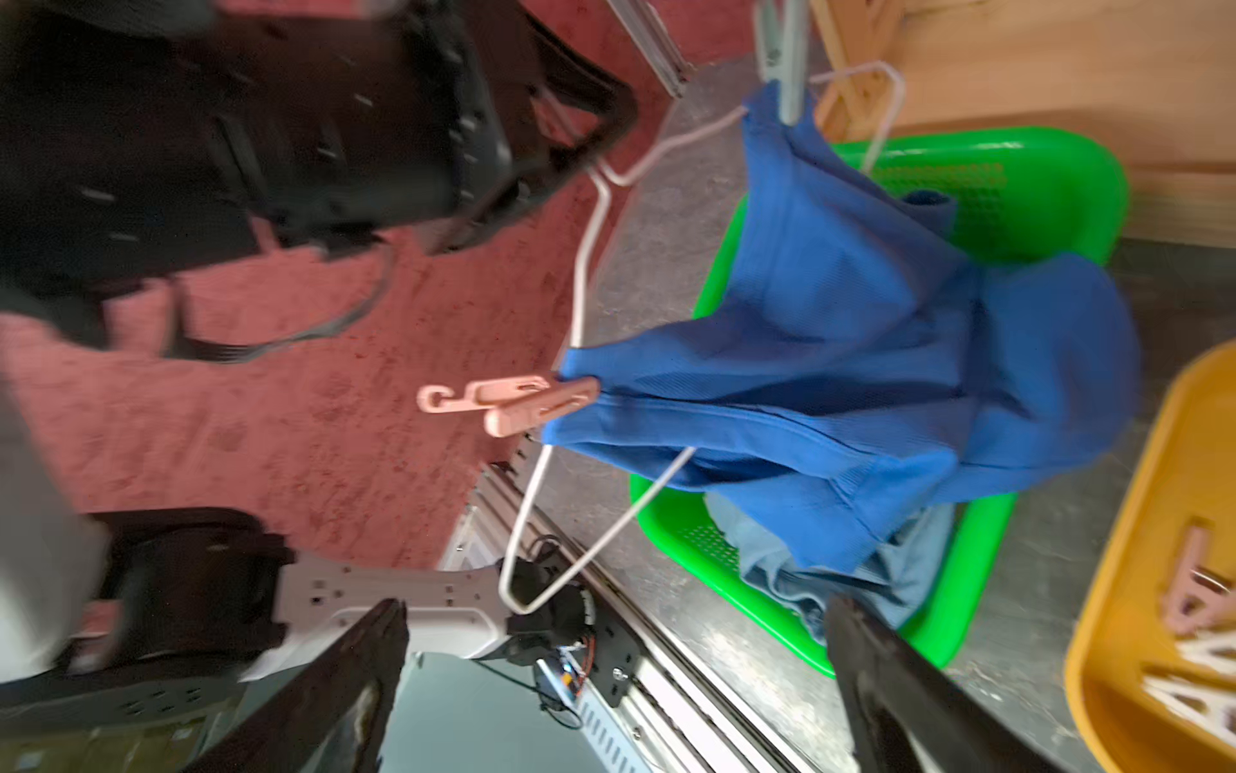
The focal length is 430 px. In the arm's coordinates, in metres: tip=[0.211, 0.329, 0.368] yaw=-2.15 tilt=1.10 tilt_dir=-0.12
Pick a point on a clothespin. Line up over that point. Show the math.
Clothespin: at (521, 400)
Spot straight below the gripper: (888, 618)
Gap right in the picture ≈ -0.075 m
Gap up in the picture ≈ 0.080 m
Picture right, in the arm's axes = (cos(yaw), sin(yaw)) = (cos(-2.15), sin(-2.15)) = (-0.547, -0.837)
Picture up, in the arm's axes = (-sin(yaw), cos(yaw)) = (0.837, -0.547)
Move = gap right · picture right + gap up · picture up = -0.075 · (-0.547, -0.837) + 0.080 · (0.837, -0.547) = (0.108, 0.019) m
New position = tip + move = (0.211, 0.329) + (0.108, 0.019) = (0.319, 0.348) m
Distance to move = √(0.108² + 0.019²) = 0.110 m
Lined up already (within 0.02 m)? 0.110 ≥ 0.02, so no
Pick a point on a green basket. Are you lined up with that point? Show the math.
Green basket: at (1036, 186)
Spot straight below the gripper: (888, 618)
Gap right in the picture ≈ 0.155 m
Gap up in the picture ≈ 0.258 m
Picture right, in the arm's axes = (cos(yaw), sin(yaw)) = (cos(-2.15), sin(-2.15)) = (-0.547, -0.837)
Picture up, in the arm's axes = (-sin(yaw), cos(yaw)) = (0.837, -0.547)
Move = gap right · picture right + gap up · picture up = 0.155 · (-0.547, -0.837) + 0.258 · (0.837, -0.547) = (0.131, -0.271) m
New position = tip + move = (0.211, 0.329) + (0.131, -0.271) = (0.342, 0.058) m
Distance to move = √(0.131² + (-0.271)²) = 0.301 m
Lined up (within 0.02 m)? 0.301 ≥ 0.02, so no
